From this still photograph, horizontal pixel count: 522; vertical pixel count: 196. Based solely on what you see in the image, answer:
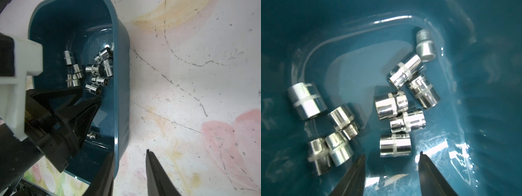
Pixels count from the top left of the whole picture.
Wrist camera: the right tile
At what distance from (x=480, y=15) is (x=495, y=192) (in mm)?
144

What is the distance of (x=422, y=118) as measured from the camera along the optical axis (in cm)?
9.5

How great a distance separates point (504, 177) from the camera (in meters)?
0.10

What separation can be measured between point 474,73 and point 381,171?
0.12 m

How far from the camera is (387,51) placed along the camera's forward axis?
10.6cm

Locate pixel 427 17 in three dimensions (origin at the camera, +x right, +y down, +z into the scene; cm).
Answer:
(3.2, -6.8, 10.2)

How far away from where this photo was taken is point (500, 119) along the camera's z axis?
89 mm

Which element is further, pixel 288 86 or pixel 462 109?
pixel 462 109

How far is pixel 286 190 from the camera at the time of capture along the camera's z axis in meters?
0.07

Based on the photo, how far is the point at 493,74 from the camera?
84 mm

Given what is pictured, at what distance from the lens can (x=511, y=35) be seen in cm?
6.7

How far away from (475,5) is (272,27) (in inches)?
5.04

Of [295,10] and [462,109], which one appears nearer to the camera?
[295,10]

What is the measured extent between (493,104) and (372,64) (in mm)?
106

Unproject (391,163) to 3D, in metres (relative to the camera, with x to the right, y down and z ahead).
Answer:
(0.000, 0.058, 0.108)

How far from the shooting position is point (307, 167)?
0.09 m

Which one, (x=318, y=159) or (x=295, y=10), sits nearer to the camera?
(x=295, y=10)
